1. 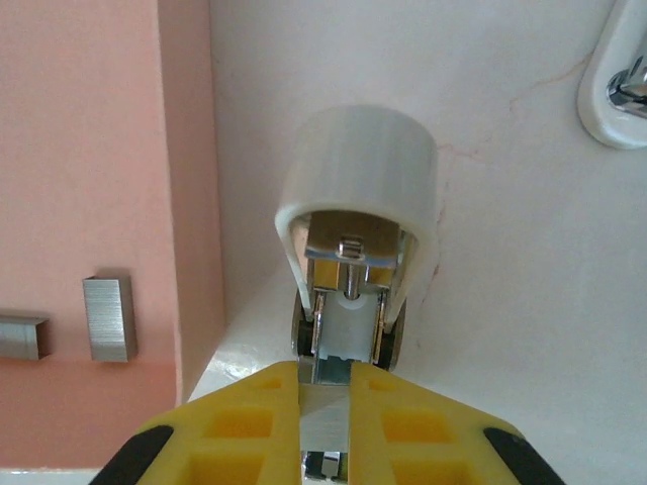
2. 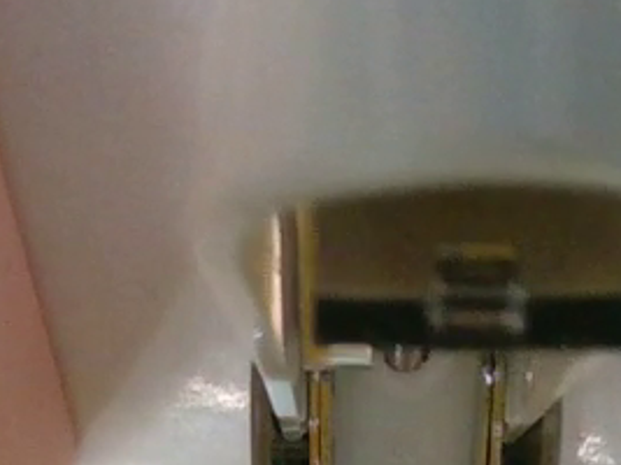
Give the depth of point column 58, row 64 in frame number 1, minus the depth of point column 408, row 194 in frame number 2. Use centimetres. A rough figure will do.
6
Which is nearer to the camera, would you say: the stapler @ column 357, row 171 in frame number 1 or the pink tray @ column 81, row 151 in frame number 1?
stapler
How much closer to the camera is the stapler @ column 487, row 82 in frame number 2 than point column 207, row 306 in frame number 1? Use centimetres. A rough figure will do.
4
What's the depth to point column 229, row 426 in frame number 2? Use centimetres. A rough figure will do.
11
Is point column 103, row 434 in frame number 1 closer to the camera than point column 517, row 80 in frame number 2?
No.
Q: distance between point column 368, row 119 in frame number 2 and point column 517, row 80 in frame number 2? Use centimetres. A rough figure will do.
1
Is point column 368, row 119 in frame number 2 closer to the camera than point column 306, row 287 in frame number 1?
Yes.
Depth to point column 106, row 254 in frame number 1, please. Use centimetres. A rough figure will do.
13
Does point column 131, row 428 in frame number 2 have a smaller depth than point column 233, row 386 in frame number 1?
No.
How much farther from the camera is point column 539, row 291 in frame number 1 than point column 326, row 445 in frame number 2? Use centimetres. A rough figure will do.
3
